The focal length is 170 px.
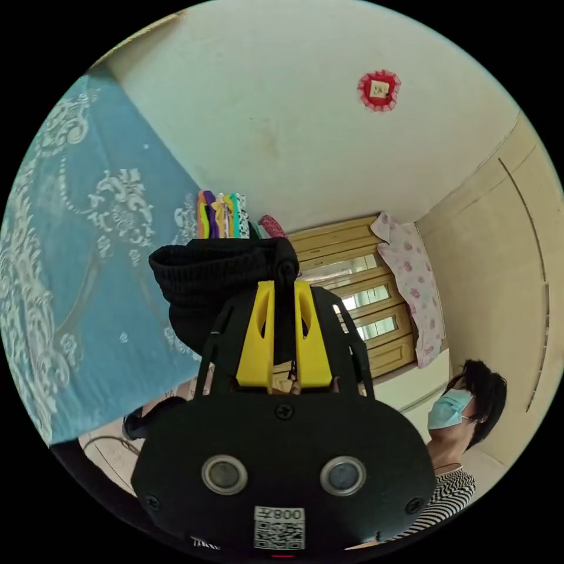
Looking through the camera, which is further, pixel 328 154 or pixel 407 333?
pixel 407 333

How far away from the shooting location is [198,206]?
614mm

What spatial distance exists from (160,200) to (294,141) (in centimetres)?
59.7

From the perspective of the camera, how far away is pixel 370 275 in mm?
1314

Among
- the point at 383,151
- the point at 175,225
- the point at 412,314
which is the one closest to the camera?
the point at 175,225

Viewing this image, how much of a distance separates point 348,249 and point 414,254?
25.71 inches

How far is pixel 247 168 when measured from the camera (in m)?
0.674

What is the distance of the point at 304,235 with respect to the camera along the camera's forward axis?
1.411 meters

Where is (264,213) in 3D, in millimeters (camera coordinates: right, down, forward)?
(-147, -508, 1089)

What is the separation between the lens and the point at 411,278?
3.869 ft

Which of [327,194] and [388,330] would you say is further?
[388,330]

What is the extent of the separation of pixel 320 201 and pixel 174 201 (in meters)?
0.932

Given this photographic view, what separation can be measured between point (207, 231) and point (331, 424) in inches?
27.88

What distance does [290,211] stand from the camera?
3.699ft

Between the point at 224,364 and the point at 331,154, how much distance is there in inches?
37.80

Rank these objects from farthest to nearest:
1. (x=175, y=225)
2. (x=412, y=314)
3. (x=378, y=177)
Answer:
(x=412, y=314) > (x=378, y=177) > (x=175, y=225)

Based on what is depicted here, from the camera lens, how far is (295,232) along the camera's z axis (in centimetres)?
143.5

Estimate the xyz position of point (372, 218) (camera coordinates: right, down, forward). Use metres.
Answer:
(0.797, -0.615, 1.319)

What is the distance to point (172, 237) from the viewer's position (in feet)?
1.446

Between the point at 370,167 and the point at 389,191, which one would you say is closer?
the point at 370,167

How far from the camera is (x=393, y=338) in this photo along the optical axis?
124.5 centimetres

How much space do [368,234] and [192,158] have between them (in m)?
1.389

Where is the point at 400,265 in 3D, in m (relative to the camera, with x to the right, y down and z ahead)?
(0.993, -0.175, 1.216)
